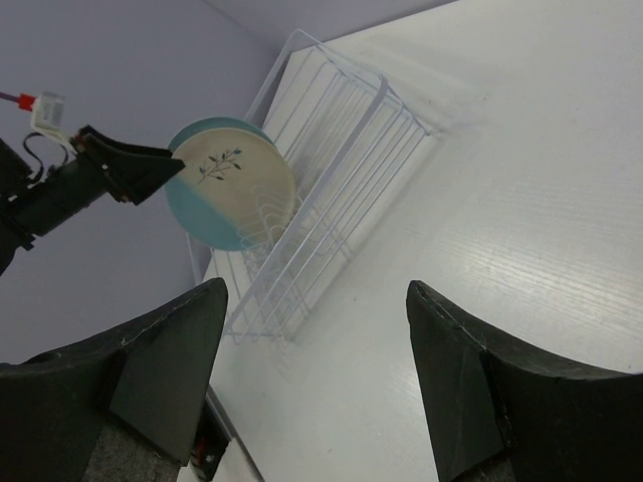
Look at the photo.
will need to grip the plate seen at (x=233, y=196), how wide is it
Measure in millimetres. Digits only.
205
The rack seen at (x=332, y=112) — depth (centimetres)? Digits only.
68.0
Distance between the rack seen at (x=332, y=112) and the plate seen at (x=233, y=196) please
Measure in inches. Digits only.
8.7
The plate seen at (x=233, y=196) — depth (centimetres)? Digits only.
65.0
